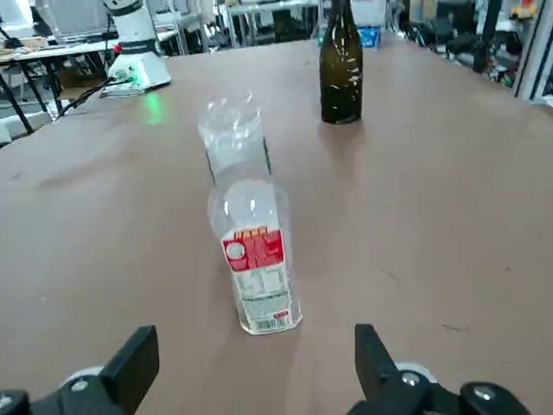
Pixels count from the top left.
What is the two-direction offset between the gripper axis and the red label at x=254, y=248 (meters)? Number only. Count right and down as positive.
(-0.008, -0.018)
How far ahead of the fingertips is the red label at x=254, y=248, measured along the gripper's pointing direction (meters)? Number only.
0.081
